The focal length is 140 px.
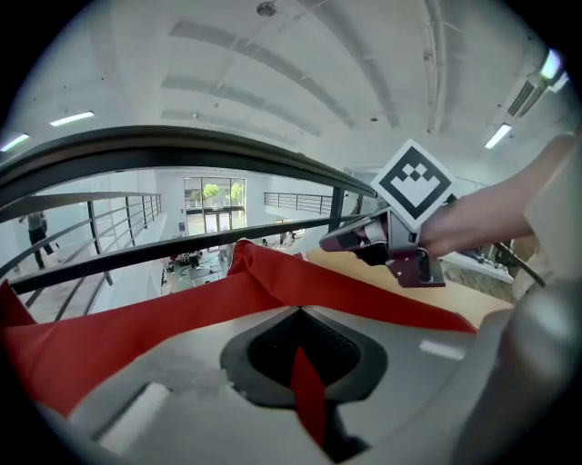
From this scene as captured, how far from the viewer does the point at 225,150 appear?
0.774 ft

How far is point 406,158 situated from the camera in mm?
102

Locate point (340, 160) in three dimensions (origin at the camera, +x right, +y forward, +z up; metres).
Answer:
(1.664, 4.648, 2.926)

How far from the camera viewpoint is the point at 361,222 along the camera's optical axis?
16.2cm

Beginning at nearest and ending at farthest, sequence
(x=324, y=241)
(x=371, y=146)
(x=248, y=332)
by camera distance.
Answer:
1. (x=248, y=332)
2. (x=324, y=241)
3. (x=371, y=146)

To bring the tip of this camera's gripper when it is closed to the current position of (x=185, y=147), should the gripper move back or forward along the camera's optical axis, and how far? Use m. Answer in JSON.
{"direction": "forward", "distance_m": 0.074}

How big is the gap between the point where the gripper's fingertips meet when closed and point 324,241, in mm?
116

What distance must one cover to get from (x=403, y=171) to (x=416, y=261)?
10.3 cm

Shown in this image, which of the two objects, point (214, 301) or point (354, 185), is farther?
point (354, 185)

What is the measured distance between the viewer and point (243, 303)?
154 millimetres

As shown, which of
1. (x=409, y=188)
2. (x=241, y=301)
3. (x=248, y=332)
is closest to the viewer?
(x=248, y=332)

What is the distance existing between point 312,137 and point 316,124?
83.7 centimetres

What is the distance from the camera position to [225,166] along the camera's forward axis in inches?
10.11

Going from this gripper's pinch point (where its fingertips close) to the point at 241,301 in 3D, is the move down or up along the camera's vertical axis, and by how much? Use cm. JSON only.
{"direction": "down", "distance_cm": 2.7}

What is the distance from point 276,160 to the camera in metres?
0.329

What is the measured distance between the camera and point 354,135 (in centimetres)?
397.3

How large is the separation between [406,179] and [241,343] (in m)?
0.180

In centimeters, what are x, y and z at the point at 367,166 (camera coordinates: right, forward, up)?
(251.6, 421.0, 251.2)

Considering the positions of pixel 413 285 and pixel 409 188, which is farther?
pixel 413 285

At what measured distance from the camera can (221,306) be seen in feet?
0.473

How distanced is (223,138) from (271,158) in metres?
0.125

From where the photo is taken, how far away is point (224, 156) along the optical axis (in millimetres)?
243

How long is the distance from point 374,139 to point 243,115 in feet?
14.179

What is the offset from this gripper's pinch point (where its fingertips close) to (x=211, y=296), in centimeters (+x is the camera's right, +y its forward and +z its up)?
(-11.9, 4.6, -2.4)

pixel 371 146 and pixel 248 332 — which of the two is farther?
pixel 371 146

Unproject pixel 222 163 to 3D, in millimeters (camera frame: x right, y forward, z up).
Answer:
(-155, 247, 157)

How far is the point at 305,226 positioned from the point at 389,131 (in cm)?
523.5
